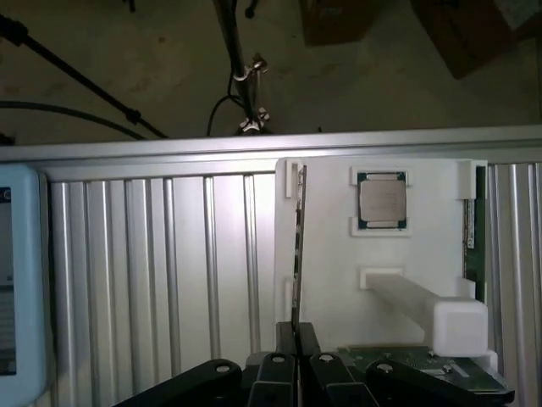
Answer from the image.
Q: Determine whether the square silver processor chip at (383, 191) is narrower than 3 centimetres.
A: no
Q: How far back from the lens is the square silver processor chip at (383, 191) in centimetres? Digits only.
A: 30.6
